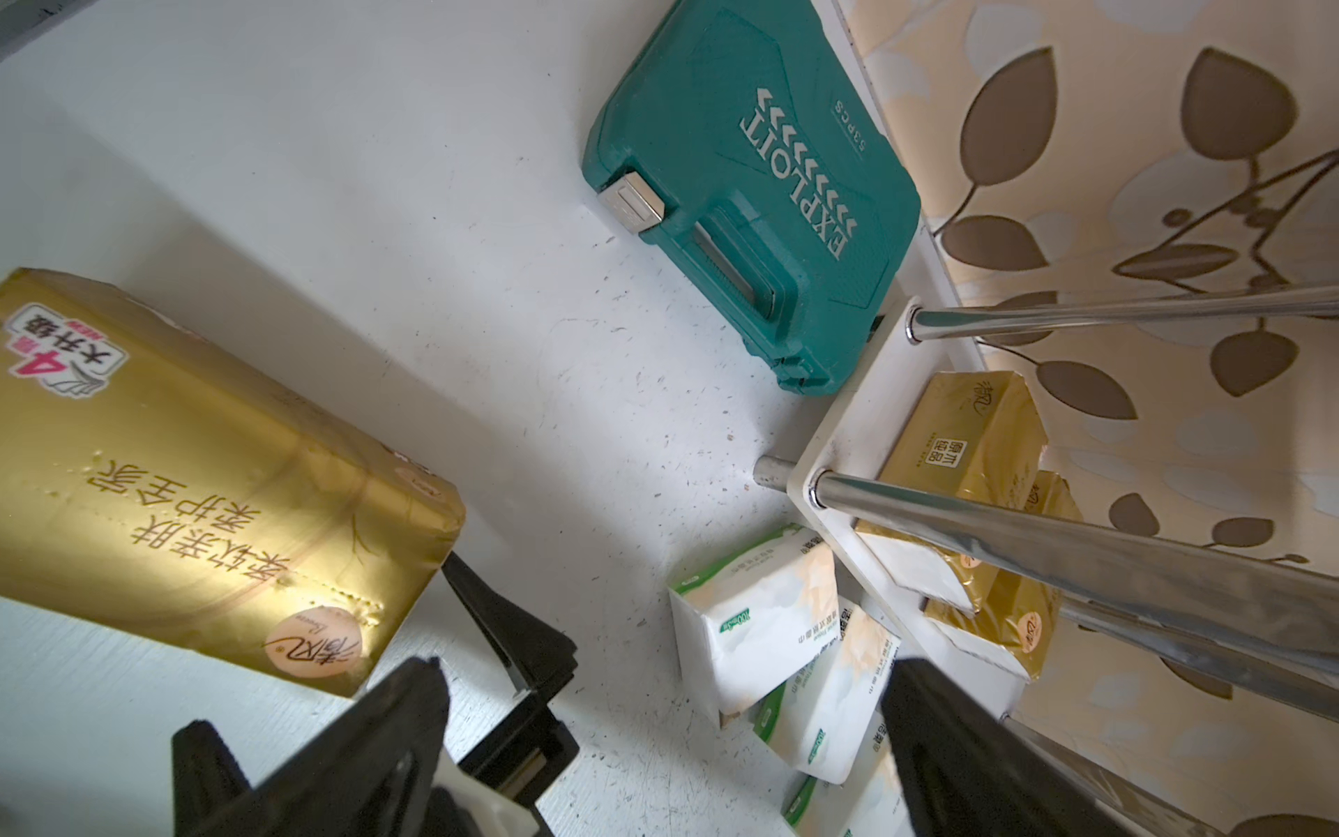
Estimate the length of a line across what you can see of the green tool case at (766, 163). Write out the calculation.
Actual size ≈ 24.0 cm
Edges: (648, 42), (888, 289)
Size in pixels = √((888 − 648)² + (289 − 42)²) = 344 px
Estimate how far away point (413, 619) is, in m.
0.27
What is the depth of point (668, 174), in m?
0.27
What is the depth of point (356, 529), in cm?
18.7
